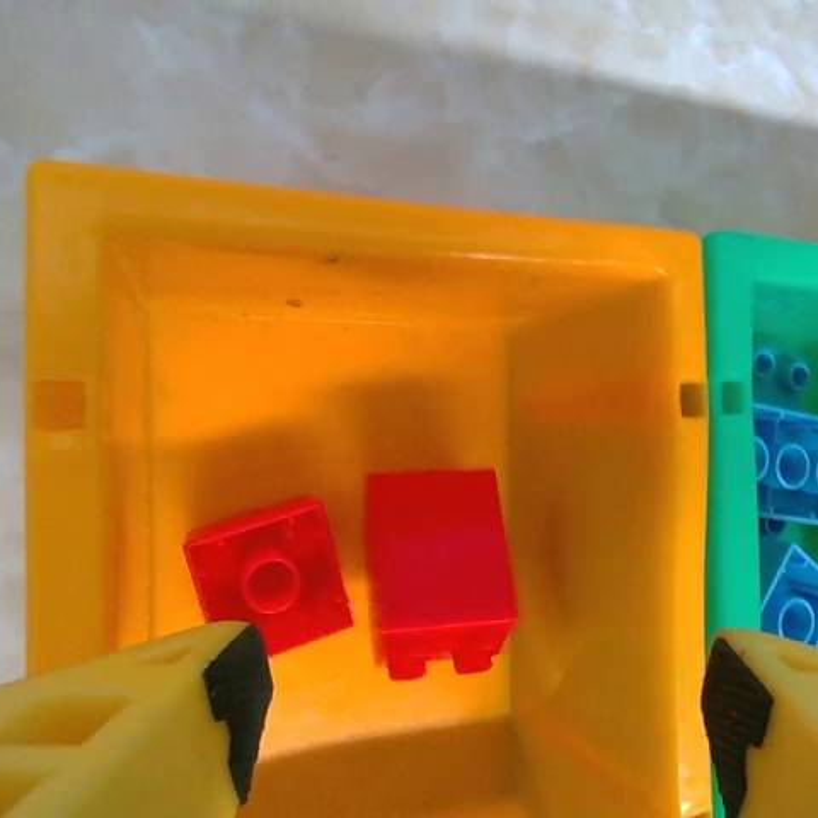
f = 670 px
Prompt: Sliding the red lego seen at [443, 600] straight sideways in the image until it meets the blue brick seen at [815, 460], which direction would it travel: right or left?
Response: Right

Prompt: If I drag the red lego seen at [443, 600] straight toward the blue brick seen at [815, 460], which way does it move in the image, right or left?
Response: Right

